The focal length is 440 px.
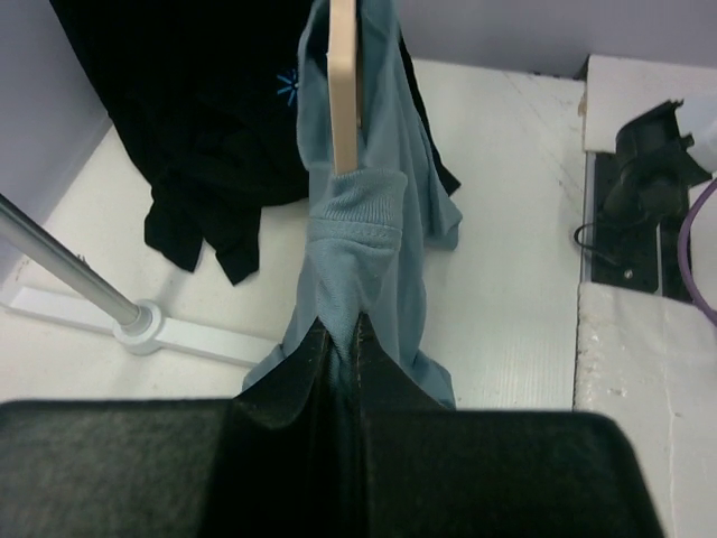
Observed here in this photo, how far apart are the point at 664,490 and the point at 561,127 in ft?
1.535

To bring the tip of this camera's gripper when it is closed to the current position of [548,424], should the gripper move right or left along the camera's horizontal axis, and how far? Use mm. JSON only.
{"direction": "right", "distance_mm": 23}

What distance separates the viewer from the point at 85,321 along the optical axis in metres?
0.503

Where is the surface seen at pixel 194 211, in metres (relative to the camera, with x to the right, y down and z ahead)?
(-0.216, -0.077, 0.548)

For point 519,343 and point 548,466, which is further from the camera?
point 519,343

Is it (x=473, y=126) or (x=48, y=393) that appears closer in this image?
(x=48, y=393)

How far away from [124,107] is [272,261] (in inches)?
12.15

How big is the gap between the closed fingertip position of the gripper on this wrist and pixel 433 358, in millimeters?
351

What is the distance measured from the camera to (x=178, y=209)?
55.0 centimetres

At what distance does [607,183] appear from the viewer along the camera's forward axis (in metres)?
0.568

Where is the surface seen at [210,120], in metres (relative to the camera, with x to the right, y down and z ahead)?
(-0.208, -0.203, 0.579)

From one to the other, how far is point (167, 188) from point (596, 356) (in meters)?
0.539

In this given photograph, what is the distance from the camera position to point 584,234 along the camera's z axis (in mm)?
539

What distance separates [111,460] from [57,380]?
0.578 meters

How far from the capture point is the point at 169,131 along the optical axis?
59.4 cm

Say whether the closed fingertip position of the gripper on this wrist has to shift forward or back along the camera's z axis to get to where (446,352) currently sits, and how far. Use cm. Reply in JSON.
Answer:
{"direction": "forward", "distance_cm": 33.6}

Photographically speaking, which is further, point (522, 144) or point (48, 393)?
point (522, 144)

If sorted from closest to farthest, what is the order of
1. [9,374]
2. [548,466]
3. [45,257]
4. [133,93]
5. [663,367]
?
[548,466] < [45,257] < [663,367] < [9,374] < [133,93]

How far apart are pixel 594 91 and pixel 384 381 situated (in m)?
0.709

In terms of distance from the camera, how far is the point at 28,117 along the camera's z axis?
0.564 meters

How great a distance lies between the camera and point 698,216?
0.542m

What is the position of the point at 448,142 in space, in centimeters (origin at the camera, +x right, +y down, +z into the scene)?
(11.8, -18.5, 62.1)

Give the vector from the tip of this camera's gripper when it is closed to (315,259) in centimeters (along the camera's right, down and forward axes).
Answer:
(-0.8, -2.8, -1.1)

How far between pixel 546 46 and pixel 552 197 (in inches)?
11.03

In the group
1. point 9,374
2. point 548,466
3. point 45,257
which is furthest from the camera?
point 9,374

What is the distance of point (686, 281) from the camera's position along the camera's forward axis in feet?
1.616

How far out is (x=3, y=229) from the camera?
0.313 metres
